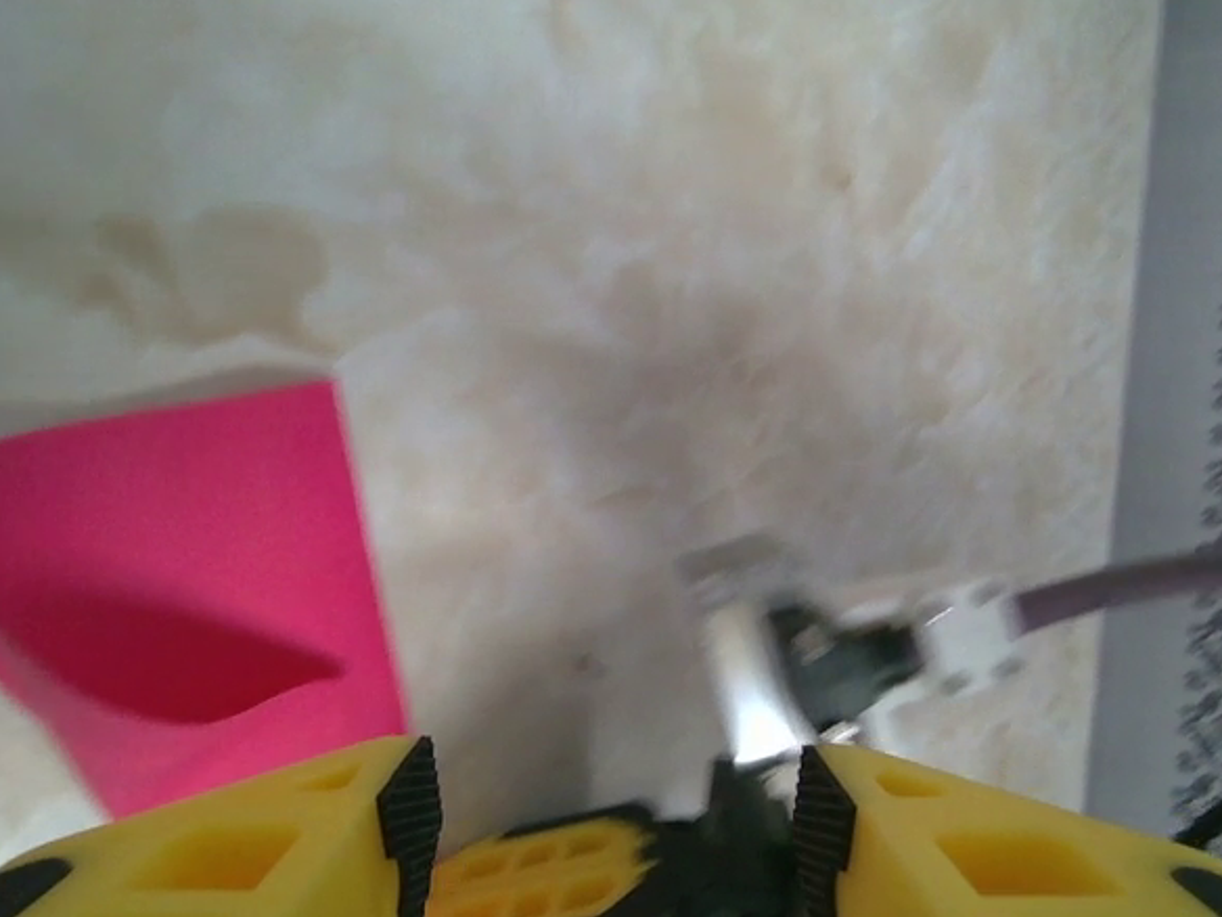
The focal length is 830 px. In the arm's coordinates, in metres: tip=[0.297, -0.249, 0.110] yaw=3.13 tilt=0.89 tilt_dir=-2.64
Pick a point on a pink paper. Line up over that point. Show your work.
Pink paper: at (168, 587)
Going straight down, the gripper lands at: (262, 634)
Error right in the picture ≈ -0.017 m
Error up in the picture ≈ 0.012 m
Picture right, in the arm's axes = (cos(yaw), sin(yaw)) = (cos(3.13), sin(3.13)) = (-1.000, 0.012)
Picture up, in the arm's axes = (-sin(yaw), cos(yaw)) = (-0.012, -1.000)
Move = error right × picture right + error up × picture up = -0.017 × (-1.000, 0.012) + 0.012 × (-0.012, -1.000) = (0.017, -0.012) m
New position = tip + move = (0.297, -0.249) + (0.017, -0.012) = (0.314, -0.261) m
Distance to move = √(0.017² + (-0.012)²) = 0.021 m
Lined up to begin with (within 0.02 m)? 0.021 ≥ 0.02, so no
